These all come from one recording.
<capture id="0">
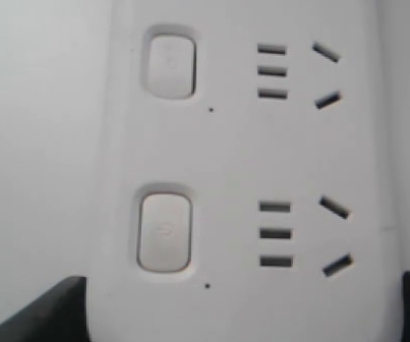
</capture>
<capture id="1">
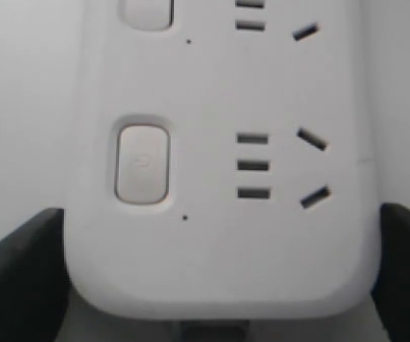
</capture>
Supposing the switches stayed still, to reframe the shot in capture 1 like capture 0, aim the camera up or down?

up

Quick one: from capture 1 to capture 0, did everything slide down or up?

down

